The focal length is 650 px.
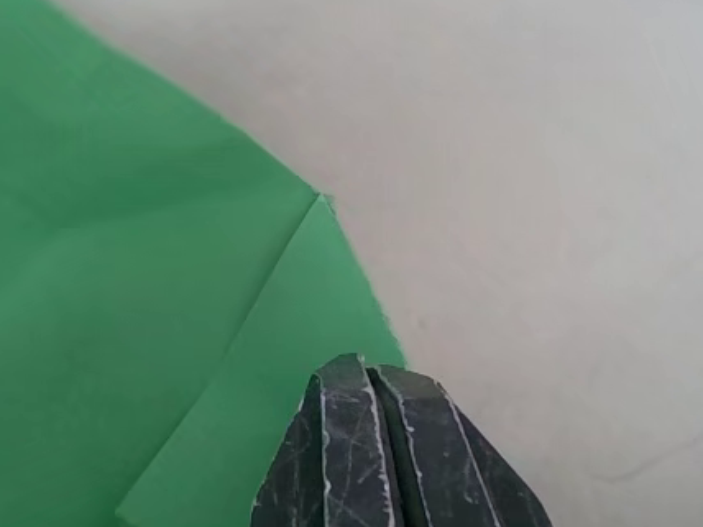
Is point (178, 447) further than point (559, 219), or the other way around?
point (559, 219)

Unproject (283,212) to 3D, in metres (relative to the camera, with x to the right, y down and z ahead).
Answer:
(-0.014, -0.010, 0.127)

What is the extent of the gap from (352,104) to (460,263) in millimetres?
50

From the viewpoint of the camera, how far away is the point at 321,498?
0.06 metres

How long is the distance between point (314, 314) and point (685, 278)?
0.236 feet

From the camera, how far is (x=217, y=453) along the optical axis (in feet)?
0.32

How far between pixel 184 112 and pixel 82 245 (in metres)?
0.04

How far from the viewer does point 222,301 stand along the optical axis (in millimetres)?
115

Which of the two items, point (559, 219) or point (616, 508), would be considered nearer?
point (616, 508)

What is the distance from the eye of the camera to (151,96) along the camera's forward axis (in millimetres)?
142

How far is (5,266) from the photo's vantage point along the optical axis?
0.395ft

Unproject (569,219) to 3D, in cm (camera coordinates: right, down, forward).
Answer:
(4.4, -0.9, 13.3)

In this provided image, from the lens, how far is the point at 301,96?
6.01 inches

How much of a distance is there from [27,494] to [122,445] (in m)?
0.02

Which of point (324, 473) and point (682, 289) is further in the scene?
point (682, 289)

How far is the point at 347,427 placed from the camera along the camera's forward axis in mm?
70

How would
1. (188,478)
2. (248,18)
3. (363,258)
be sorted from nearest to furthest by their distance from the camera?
(188,478) < (363,258) < (248,18)

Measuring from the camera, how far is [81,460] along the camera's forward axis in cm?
9.8

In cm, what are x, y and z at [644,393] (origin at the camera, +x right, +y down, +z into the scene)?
(5.0, 2.2, 11.1)

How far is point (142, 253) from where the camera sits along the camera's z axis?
0.399ft

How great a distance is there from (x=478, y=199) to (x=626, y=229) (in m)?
0.03

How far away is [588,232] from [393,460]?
0.272ft

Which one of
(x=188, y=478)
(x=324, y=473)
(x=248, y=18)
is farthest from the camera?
(x=248, y=18)
